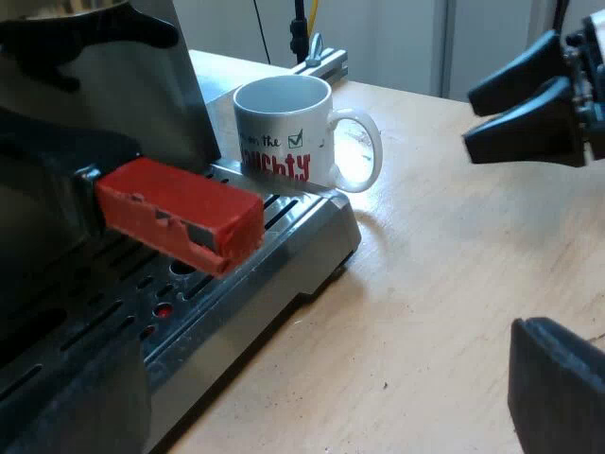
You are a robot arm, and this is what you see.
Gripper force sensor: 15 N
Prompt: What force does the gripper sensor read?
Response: 15 N

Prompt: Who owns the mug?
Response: Can't tell from the photo

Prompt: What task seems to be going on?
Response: Possibly making coffee with a robot

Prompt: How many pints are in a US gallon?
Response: 8 pints

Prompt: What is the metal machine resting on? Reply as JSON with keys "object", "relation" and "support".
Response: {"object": "metal machine", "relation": "on", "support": "table"}

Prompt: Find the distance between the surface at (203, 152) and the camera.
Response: Approximately 447 mm.

